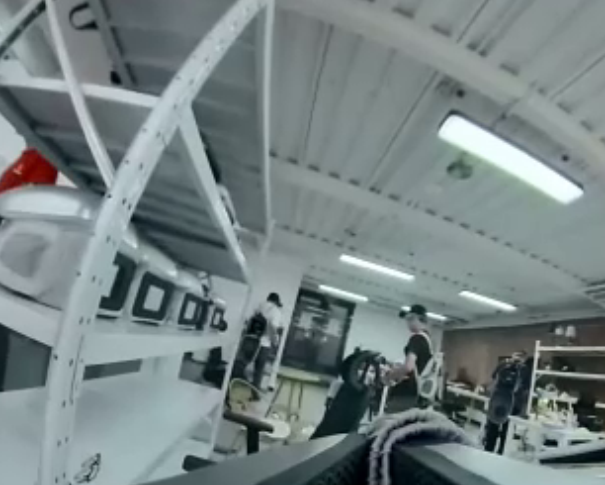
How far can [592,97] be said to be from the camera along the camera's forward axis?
127.3 cm

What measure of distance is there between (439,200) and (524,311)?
3251 mm

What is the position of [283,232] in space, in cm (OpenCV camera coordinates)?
(-33.3, -17.7, 538.0)

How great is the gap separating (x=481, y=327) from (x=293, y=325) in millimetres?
3565

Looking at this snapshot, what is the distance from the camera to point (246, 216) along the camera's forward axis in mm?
2213

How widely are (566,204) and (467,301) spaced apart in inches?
117.52

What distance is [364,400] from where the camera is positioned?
0.892m

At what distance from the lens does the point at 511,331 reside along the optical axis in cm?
436.2

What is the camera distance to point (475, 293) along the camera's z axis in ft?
14.220

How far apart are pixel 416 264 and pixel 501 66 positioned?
3590 millimetres

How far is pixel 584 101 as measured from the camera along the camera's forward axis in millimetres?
1330

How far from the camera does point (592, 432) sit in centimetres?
157.3

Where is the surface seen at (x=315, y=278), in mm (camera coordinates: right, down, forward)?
(215, 617, 5218)

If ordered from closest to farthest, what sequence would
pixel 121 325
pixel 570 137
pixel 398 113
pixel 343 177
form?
pixel 121 325 < pixel 570 137 < pixel 398 113 < pixel 343 177

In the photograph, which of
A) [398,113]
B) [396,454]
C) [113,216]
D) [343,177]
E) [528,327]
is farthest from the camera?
[528,327]

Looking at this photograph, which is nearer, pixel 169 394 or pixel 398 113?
pixel 169 394

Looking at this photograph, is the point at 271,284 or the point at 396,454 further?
the point at 271,284

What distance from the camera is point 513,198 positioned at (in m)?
2.489

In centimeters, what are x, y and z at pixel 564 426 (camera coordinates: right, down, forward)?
(231.5, 163.6, 170.3)

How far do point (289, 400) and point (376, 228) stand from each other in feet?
8.455

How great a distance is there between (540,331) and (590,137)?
403.8 centimetres

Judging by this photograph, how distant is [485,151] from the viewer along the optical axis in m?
1.700

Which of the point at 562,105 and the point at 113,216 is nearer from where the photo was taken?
the point at 113,216
